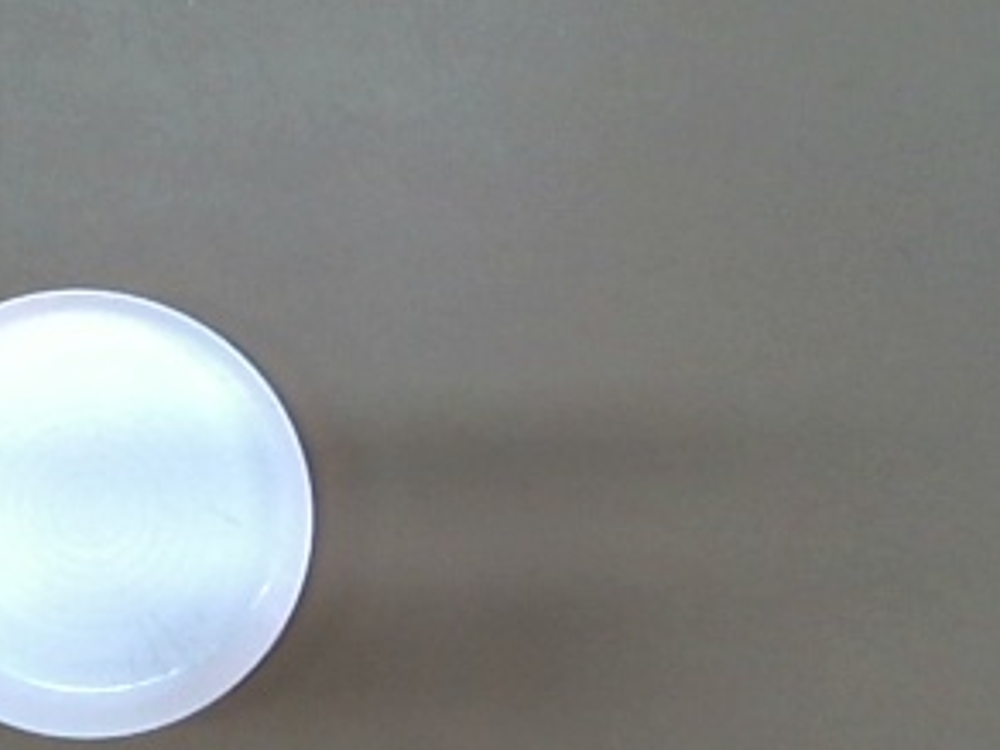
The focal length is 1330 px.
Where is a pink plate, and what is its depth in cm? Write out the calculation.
Pixel: (87, 511)
Edge pixels: (83, 289), (83, 738)
Size in pixels = 738 − 289 = 449 px
Physical size ≈ 18.5 cm
Distance = focal length × physical size ÷ size in pixels = 1330 × 18.5 ÷ 449 = 54.8 cm
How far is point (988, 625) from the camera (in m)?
0.557
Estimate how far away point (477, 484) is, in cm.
54.7
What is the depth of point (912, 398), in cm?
54.3
